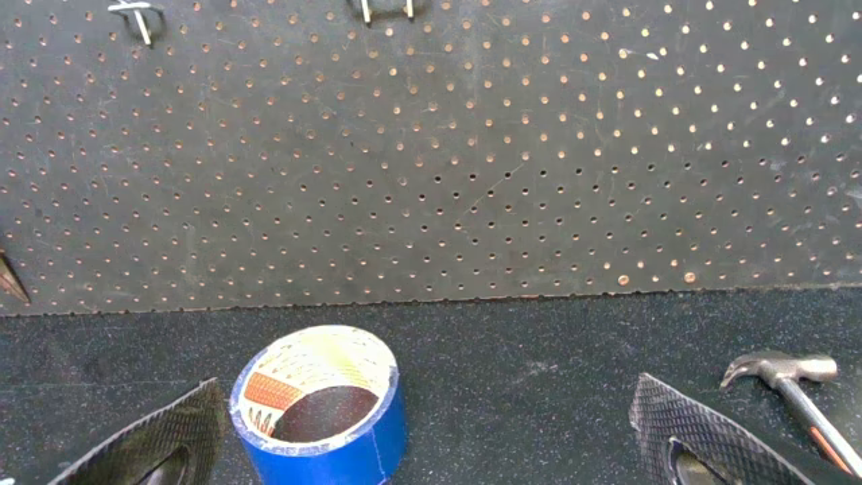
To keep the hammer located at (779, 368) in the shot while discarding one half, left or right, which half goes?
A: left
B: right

A: left

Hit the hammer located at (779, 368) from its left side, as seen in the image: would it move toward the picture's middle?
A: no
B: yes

A: no

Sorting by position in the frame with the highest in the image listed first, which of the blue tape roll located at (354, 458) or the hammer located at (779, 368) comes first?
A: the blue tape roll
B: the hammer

B: the hammer

